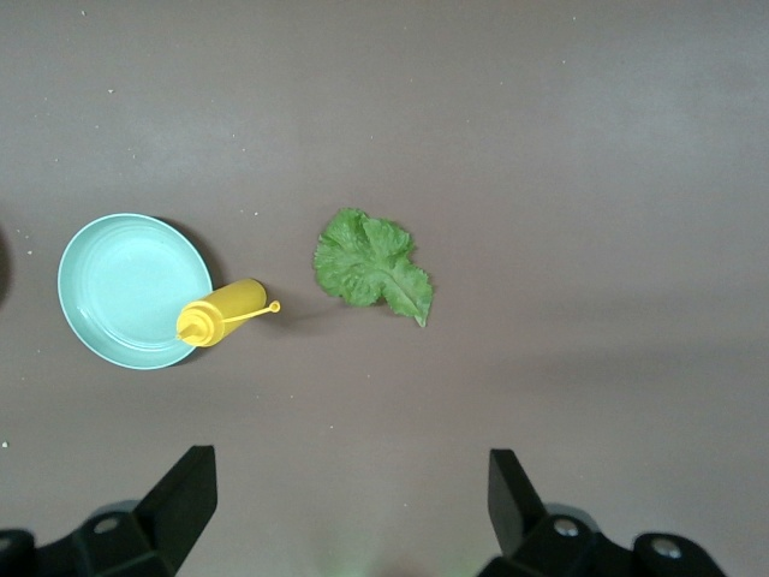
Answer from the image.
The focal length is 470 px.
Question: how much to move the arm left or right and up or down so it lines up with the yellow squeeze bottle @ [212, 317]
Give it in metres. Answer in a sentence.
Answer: Aligning the claw with the yellow squeeze bottle @ [212, 317] in the tool frame takes 0.155 metres to the left and 0.001 metres up.

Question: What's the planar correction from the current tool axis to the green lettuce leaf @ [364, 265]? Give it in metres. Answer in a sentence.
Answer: Aligning the claw with the green lettuce leaf @ [364, 265] in the gripper's frame takes 0.013 metres to the left and 0.044 metres up.

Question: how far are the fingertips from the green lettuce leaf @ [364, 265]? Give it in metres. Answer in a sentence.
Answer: From the end effector fingertips to the green lettuce leaf @ [364, 265] it is 0.413 metres.

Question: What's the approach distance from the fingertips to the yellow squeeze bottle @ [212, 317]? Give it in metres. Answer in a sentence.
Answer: The approach-axis offset between the TCP and the yellow squeeze bottle @ [212, 317] is 0.284 metres.

